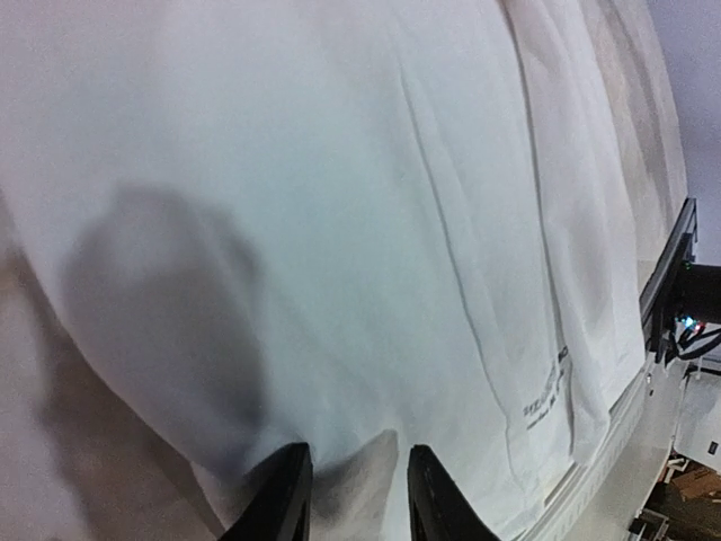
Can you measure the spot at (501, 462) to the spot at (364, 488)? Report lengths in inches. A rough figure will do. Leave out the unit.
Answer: 3
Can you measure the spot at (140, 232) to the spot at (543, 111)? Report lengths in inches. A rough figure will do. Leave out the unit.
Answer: 6
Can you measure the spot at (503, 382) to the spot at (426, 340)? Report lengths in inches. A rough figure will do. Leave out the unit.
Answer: 2
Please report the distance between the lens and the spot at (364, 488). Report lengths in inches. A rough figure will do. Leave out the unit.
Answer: 4
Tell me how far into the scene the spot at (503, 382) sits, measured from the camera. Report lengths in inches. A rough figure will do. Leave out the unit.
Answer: 5
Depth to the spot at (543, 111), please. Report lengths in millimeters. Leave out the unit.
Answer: 140
